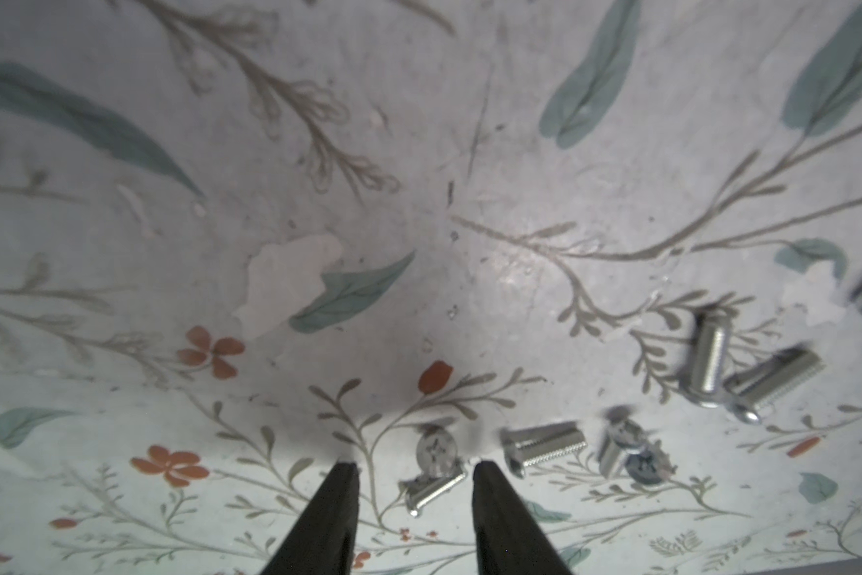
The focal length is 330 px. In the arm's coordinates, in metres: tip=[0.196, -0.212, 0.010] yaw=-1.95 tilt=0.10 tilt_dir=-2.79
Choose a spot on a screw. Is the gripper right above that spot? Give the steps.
Screw: at (779, 382)
Going straight down, the gripper lands at: (423, 461)
Error right in the picture ≈ 0.102 m
Error up in the picture ≈ 0.023 m
Picture right, in the arm's axes = (cos(yaw), sin(yaw)) = (cos(-1.95), sin(-1.95)) = (-0.370, -0.929)
Picture up, in the arm's axes = (-sin(yaw), cos(yaw)) = (0.929, -0.370)
Move = error right * picture right + error up * picture up = 0.102 * (-0.370, -0.929) + 0.023 * (0.929, -0.370) = (-0.016, -0.103) m
Target = tip + move = (0.196, -0.212) + (-0.016, -0.103) = (0.180, -0.315) m
Length of the move = sqrt((-0.016)^2 + (-0.103)^2) = 0.104 m
Lined up (within 0.02 m)? 0.104 >= 0.02, so no
